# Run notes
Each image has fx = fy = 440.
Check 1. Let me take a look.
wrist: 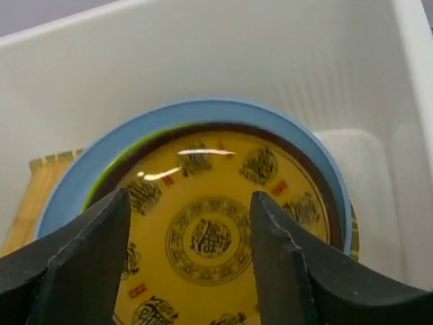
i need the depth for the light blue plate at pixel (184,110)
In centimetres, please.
29.2 centimeters

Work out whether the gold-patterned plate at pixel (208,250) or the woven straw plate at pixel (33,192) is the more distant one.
the woven straw plate

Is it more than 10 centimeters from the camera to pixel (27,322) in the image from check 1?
no

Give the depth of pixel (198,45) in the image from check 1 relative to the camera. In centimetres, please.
30.8 centimeters

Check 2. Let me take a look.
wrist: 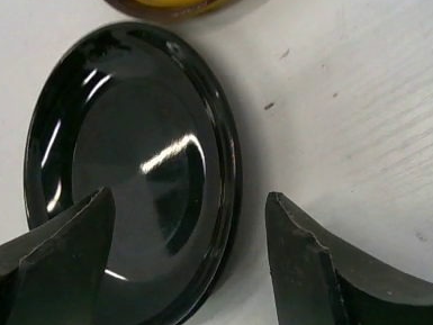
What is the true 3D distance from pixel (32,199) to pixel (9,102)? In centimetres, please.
8.8 centimeters

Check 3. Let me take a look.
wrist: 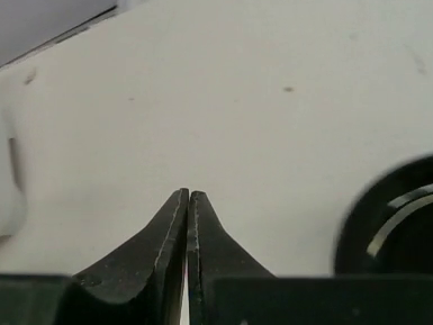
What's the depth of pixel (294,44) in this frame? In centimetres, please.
42.6 centimeters

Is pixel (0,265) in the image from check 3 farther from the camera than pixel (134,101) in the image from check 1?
yes

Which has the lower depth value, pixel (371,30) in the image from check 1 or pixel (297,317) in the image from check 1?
pixel (297,317) in the image from check 1

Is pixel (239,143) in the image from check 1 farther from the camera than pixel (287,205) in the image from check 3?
no

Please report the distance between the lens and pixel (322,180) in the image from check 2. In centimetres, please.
16.6 centimeters

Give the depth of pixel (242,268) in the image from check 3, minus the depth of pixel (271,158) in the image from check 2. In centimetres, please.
-9.3 centimeters

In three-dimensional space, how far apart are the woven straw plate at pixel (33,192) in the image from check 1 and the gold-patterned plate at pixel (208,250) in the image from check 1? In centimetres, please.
20.1 centimeters

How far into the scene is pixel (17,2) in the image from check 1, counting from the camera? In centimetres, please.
38.8 centimeters

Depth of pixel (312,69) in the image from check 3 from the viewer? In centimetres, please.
40.1 centimeters

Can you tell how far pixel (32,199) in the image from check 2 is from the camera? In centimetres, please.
25.0 centimeters

